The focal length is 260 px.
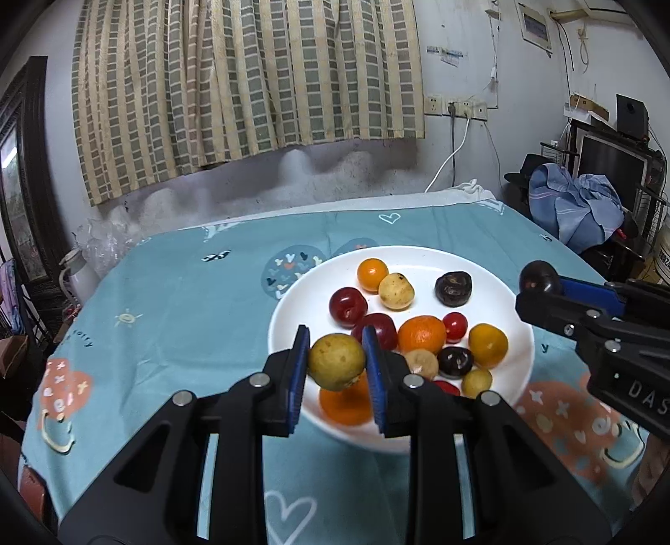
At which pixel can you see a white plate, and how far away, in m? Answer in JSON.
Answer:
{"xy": [503, 302], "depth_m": 0.237}

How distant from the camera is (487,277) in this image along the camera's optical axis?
266mm

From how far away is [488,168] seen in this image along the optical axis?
1014 millimetres

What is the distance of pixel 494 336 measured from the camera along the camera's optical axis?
0.606 ft

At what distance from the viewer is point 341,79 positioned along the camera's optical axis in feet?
2.431

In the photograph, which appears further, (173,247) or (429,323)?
(173,247)

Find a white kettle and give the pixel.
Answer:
[78, 275]

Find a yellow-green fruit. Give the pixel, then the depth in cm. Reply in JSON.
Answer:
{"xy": [336, 362], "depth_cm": 10.0}

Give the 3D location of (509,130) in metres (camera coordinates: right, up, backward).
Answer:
(0.860, 0.663, -0.916)

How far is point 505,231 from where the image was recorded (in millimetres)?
378

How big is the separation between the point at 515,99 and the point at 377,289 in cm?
130.1

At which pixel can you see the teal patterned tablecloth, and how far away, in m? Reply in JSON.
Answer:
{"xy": [176, 302], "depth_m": 0.313}

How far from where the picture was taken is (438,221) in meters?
0.438

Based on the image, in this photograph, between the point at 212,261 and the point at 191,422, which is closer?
the point at 191,422

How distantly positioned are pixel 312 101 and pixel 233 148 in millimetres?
303

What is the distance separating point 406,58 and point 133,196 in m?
1.237

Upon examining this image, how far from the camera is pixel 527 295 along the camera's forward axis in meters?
0.105

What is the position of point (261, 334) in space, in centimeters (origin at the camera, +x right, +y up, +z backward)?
(-8.1, -7.5, -26.6)

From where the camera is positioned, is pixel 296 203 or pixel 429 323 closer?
pixel 429 323

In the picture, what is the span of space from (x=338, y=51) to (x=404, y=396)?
100.1 centimetres

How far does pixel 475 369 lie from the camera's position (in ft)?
0.568
